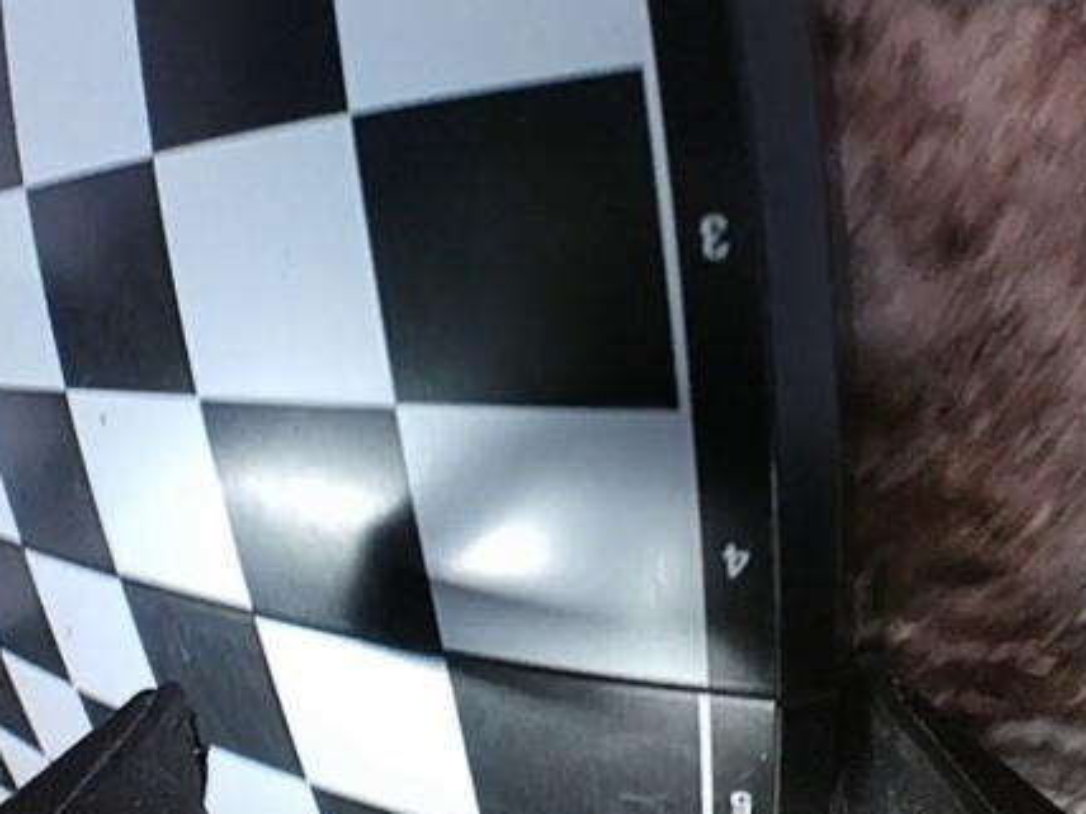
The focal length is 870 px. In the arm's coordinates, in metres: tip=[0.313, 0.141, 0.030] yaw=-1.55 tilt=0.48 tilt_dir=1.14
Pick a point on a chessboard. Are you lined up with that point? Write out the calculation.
Chessboard: at (249, 125)
Going straight down, the gripper lands at: (567, 689)
Gap right in the picture ≈ -0.044 m
Gap up in the picture ≈ 0.070 m
Picture right, in the arm's axes = (cos(yaw), sin(yaw)) = (cos(-1.55), sin(-1.55)) = (0.021, -1.000)
Picture up, in the arm's axes = (-sin(yaw), cos(yaw)) = (1.000, 0.021)
Move = gap right × picture right + gap up × picture up = -0.044 × (0.021, -1.000) + 0.070 × (1.000, 0.021) = (0.069, 0.045) m
Goal = tip + move = (0.313, 0.141) + (0.069, 0.045) = (0.382, 0.186) m
Length of the move = √(0.069² + 0.045²) = 0.082 m
Lined up (within 0.02 m)? 0.082 ≥ 0.02, so no
